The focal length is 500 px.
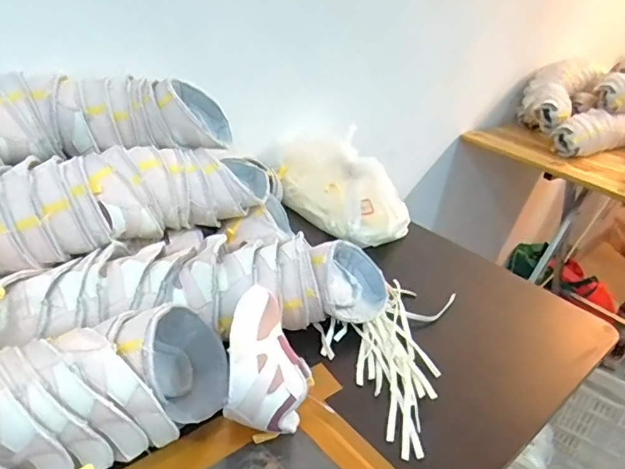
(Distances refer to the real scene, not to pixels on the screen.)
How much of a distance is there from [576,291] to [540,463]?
864 mm

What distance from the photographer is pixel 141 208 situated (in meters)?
0.54

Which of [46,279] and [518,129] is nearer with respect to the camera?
[46,279]

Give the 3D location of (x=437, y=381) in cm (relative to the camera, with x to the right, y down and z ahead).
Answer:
(13.7, 16.2, 55.3)

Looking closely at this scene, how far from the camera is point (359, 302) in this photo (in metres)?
0.64

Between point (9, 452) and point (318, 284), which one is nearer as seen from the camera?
point (9, 452)

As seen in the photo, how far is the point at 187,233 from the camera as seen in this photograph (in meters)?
0.63

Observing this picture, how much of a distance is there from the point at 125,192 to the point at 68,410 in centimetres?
23.3

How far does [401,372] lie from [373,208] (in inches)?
12.73

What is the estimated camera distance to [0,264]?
1.537 ft

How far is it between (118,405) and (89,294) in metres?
0.12

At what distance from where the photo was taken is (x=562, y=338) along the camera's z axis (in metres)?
0.70

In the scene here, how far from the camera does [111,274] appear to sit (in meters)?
0.49

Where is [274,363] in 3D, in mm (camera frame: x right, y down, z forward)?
(-33, 113, 440)

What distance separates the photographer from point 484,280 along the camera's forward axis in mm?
755

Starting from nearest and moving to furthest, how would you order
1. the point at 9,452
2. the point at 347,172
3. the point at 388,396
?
1. the point at 9,452
2. the point at 388,396
3. the point at 347,172

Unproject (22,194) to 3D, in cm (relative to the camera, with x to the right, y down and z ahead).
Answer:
(-27.4, -3.8, 47.5)

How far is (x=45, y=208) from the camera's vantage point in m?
0.48

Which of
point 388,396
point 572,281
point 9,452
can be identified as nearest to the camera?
point 9,452

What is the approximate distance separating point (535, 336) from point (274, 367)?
0.45m

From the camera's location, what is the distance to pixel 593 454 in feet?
4.50

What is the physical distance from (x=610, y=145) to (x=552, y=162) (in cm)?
24.8

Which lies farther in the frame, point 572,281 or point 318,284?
point 572,281
